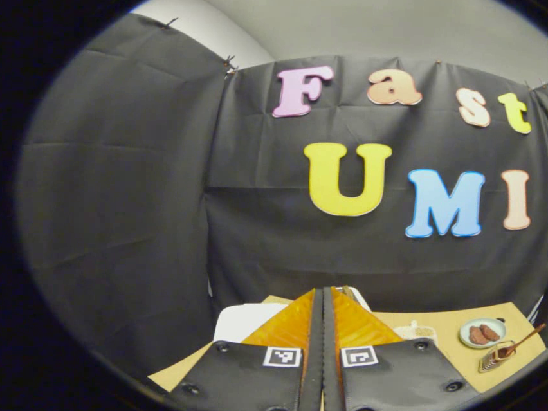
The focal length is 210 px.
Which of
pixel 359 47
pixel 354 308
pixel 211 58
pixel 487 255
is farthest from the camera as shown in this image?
pixel 359 47

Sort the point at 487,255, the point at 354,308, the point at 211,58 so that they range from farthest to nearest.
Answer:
the point at 211,58, the point at 487,255, the point at 354,308

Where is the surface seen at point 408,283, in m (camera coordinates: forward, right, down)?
(0.683, 0.555, 0.399)

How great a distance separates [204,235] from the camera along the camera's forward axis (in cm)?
103.1

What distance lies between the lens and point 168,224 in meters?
0.851

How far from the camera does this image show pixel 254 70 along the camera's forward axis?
1.003 meters

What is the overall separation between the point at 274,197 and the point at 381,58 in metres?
0.992

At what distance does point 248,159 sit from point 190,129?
360 millimetres

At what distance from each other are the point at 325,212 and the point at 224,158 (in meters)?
0.590

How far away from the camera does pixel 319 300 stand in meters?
0.123

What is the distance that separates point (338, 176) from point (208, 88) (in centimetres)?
92.2

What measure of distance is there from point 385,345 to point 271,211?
2.840 feet

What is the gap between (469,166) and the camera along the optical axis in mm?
537

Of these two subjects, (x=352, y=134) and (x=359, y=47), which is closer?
(x=352, y=134)

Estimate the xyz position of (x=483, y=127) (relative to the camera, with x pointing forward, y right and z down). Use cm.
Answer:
(47.9, 89.5, -40.3)

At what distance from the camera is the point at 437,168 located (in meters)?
0.608

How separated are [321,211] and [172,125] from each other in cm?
82.5

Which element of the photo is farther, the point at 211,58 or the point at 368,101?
the point at 211,58

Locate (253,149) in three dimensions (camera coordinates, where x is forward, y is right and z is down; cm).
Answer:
(95.8, -10.6, -30.2)

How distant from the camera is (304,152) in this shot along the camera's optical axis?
851 mm

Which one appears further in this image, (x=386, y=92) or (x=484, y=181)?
(x=386, y=92)

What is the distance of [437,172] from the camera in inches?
23.94

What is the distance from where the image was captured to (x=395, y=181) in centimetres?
69.8
